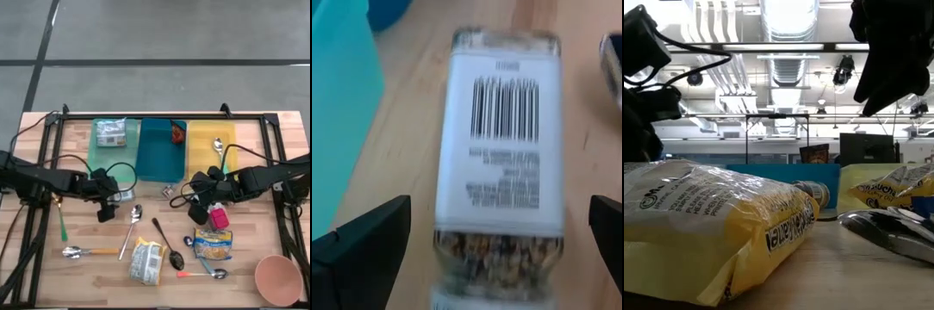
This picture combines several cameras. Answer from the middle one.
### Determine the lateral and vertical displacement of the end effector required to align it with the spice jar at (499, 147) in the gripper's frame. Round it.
0.00 m left, 0.03 m up

